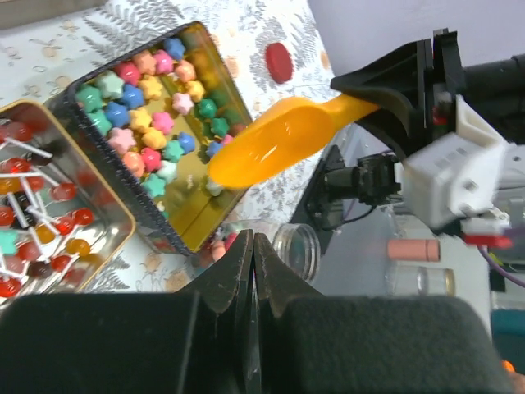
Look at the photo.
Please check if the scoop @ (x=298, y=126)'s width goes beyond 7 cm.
nope
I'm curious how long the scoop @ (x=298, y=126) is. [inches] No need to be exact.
It comes to about 5 in.
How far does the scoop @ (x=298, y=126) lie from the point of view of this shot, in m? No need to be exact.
0.27 m from the camera.
